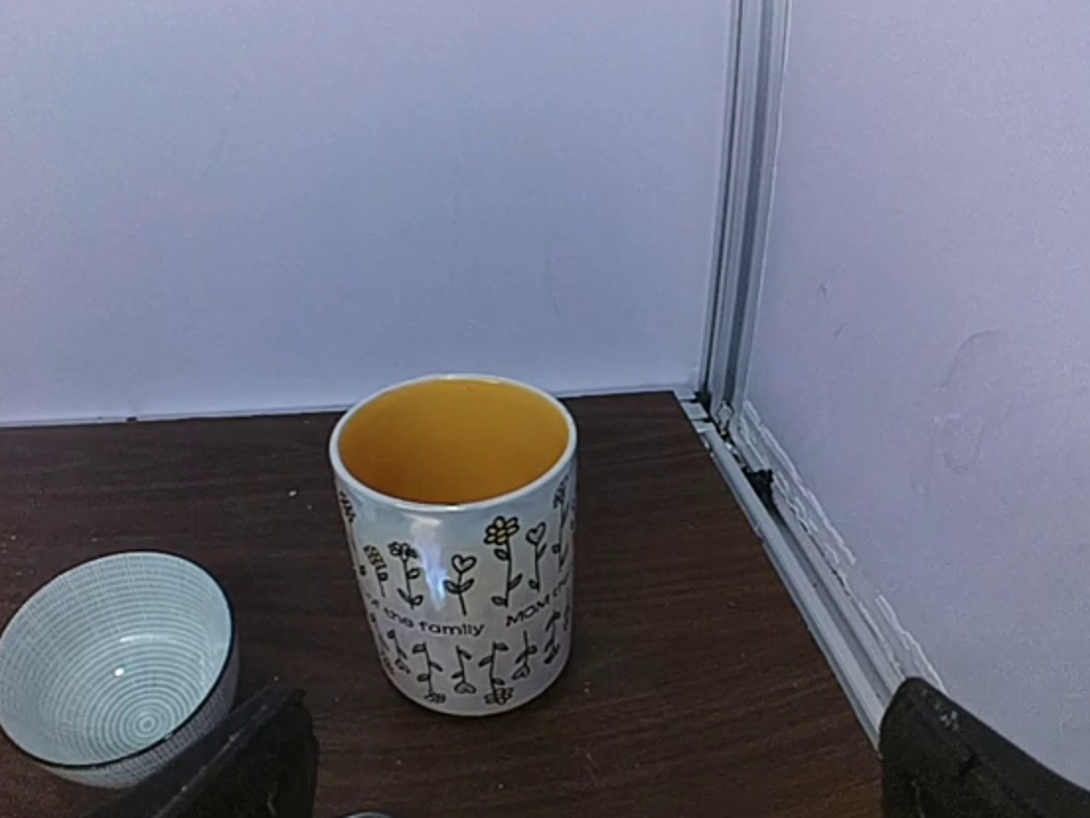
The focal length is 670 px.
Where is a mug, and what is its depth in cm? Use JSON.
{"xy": [461, 566], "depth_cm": 20.7}
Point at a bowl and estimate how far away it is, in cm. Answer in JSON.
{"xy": [111, 662], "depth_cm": 22.5}
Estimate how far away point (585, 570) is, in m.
0.34
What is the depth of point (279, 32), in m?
0.37
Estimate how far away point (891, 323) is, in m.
0.34
